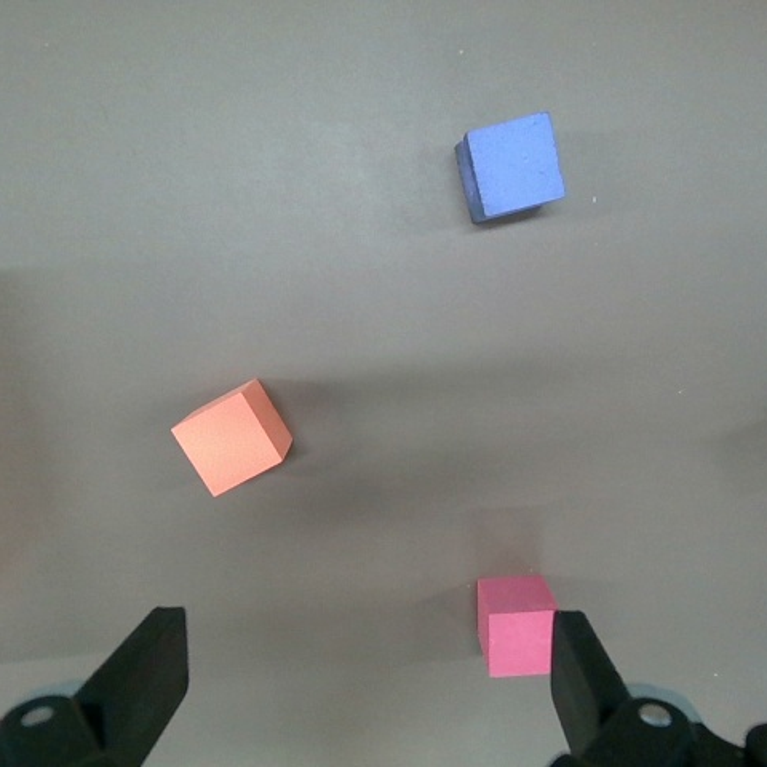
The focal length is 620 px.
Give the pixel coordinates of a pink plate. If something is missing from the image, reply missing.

missing

